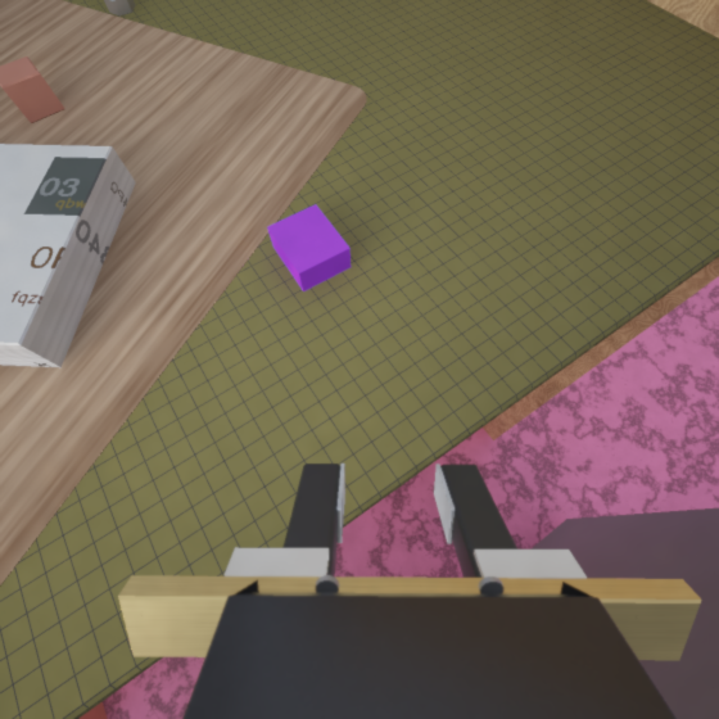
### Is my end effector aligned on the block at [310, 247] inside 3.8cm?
Nope

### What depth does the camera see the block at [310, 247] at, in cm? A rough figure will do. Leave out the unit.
20

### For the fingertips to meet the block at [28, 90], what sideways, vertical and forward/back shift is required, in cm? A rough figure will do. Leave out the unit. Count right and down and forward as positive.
[-23, -17, +18]

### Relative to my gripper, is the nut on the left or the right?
left

